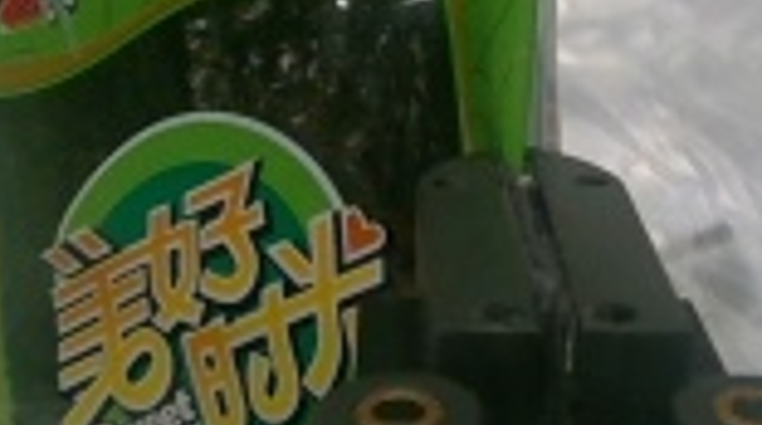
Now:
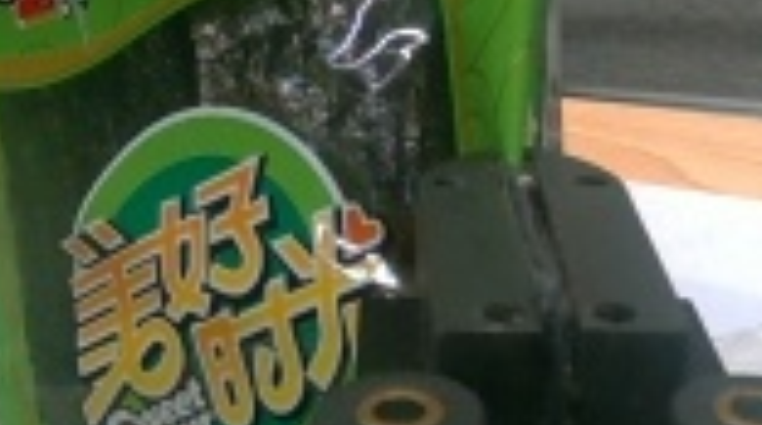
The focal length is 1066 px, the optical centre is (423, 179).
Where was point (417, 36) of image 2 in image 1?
moved
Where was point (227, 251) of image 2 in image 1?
moved
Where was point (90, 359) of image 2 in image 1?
moved
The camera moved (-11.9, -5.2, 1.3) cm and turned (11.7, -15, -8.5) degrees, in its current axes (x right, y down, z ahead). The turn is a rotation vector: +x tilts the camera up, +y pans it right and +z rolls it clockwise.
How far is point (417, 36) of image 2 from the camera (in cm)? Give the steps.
Same point in image 1: it moved, so can't triangulate
Depth ≈ 12.8 cm
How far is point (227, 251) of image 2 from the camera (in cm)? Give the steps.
Same point in image 1: it moved, so can't triangulate
Depth ≈ 14.9 cm
